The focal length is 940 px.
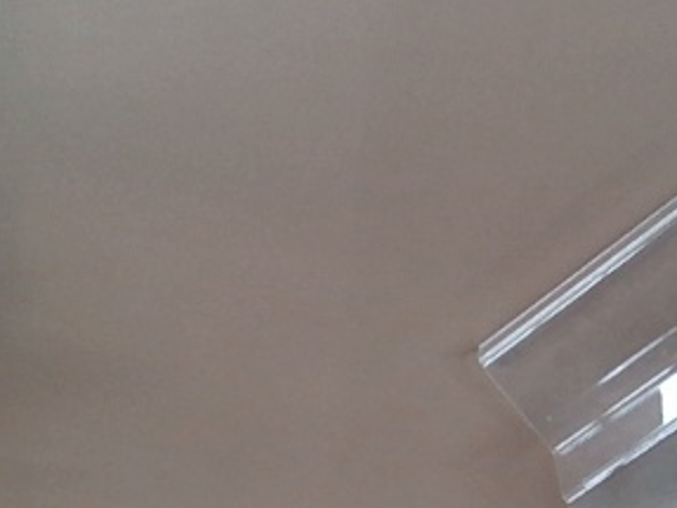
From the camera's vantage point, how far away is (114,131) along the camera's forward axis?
59.9cm

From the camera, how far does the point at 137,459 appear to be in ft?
2.142

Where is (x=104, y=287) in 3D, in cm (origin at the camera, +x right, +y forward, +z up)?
(-15.0, 62.6, -2.2)

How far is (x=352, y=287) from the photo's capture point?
59.7cm

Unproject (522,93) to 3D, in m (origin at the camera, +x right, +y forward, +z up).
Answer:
(0.109, 0.553, 0.095)

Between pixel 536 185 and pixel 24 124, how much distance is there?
0.316 metres

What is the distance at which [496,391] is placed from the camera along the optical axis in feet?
1.955

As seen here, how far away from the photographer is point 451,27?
550mm

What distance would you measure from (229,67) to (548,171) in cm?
20.0

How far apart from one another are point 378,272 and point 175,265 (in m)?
0.131

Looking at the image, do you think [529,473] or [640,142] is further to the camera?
[529,473]

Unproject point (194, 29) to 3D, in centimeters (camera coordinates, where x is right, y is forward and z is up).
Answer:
(-8.3, 57.7, 13.1)

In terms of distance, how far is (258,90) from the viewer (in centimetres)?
58.0

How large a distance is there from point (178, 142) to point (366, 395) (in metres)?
0.198

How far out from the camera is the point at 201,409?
2.081 ft

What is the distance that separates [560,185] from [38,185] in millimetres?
325

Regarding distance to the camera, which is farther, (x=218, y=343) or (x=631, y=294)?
(x=218, y=343)

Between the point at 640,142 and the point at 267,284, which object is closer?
the point at 640,142

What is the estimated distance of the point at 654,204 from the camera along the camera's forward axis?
0.554 meters

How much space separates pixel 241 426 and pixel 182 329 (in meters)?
0.076

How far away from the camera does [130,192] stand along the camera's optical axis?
0.607m
